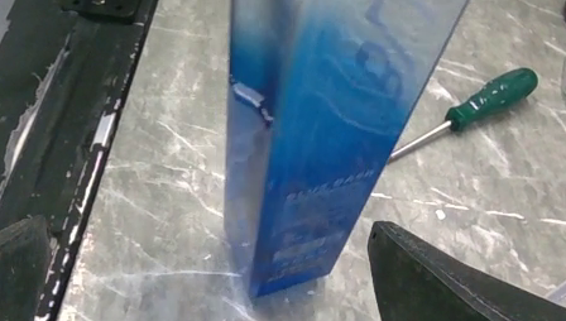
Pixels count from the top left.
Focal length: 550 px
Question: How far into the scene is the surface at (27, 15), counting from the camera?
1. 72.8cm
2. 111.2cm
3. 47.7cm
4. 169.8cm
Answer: 3.

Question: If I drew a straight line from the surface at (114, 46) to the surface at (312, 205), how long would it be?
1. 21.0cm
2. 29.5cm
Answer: 2.

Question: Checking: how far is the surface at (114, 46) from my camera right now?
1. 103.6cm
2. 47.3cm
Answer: 2.

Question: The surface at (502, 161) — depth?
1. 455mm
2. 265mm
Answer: 1.

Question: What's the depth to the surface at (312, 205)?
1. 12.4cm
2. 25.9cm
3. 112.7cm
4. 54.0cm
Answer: 2.

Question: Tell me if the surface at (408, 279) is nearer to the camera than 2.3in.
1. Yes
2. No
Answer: 2.

